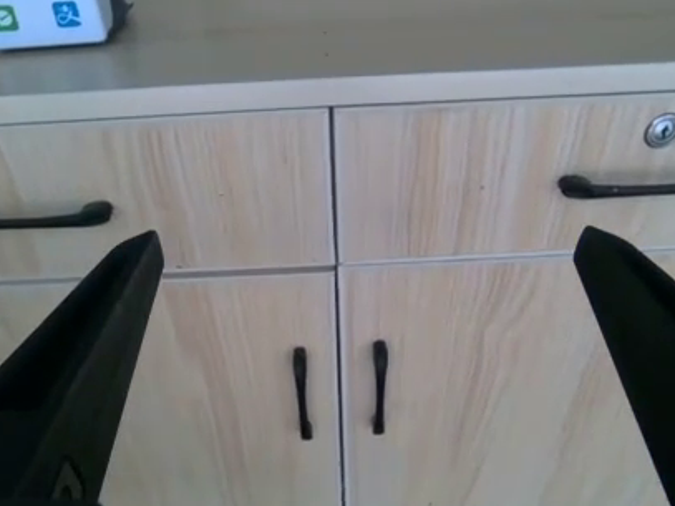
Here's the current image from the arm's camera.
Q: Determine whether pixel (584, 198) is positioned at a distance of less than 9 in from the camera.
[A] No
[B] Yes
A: [A]
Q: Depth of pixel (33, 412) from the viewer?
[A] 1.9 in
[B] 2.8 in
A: [B]
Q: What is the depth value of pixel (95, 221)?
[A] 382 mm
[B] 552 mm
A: [A]
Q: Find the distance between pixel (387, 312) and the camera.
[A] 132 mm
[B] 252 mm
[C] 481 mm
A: [C]
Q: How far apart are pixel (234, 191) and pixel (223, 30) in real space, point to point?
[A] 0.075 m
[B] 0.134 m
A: [B]
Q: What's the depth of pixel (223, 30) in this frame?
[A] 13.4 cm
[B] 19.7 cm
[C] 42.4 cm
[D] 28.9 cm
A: [C]
